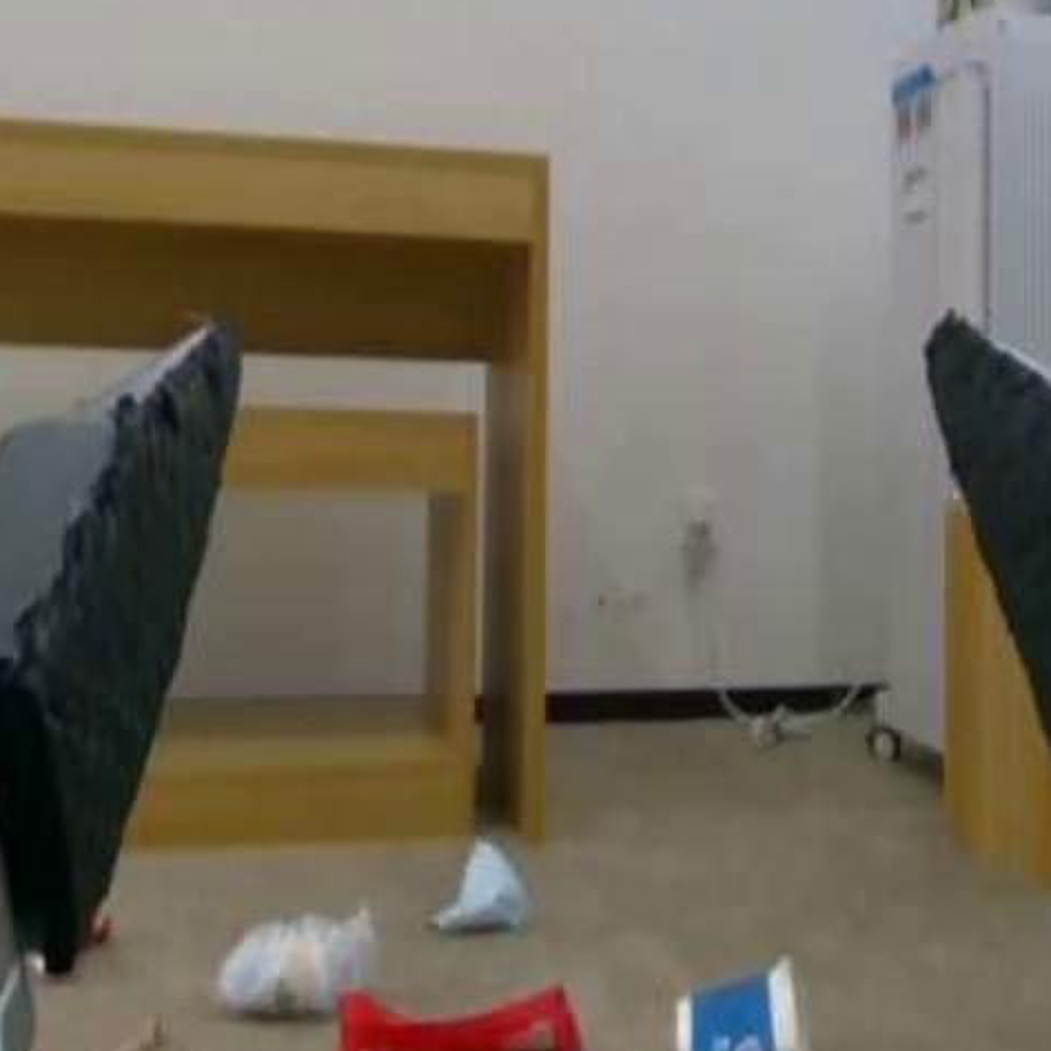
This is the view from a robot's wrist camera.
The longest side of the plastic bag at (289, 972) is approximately 157 mm.
